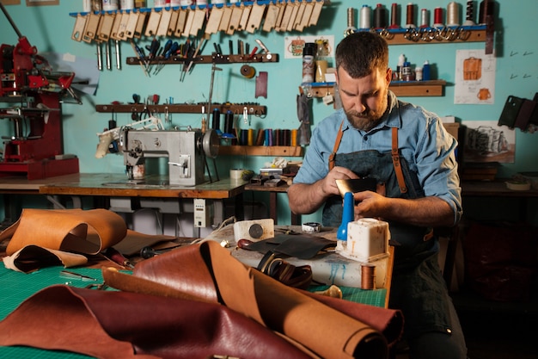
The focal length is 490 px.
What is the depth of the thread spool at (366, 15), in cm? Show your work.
Opposite edges: (366, 4), (365, 29)
Physical size: about 20.3 cm
Size in the image = sqrt((366 - 365)^2 + (29 - 4)^2) = 25 px
Depth = focal length * physical size / size in the image = 490 * 20.3 / 25 = 397.9 cm
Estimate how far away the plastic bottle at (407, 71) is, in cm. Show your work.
Opposite edges: (404, 61), (408, 81)
Physical size: about 16.4 cm
Size in the image = sqrt((408 - 404)^2 + (81 - 61)^2) = 20 px
Depth = focal length * physical size / size in the image = 490 * 16.4 / 20 = 401.8 cm
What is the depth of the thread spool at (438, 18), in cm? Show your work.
Opposite edges: (438, 7), (438, 26)
Physical size: about 15.7 cm
Size in the image = 26 - 7 = 19 px
Depth = focal length * physical size / size in the image = 490 * 15.7 / 19 = 404.9 cm
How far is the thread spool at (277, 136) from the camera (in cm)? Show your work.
Opposite edges: (277, 128), (277, 145)
Physical size: about 14.9 cm
Size in the image = 145 - 128 = 17 px
Depth = focal length * physical size / size in the image = 490 * 14.9 / 17 = 429.5 cm
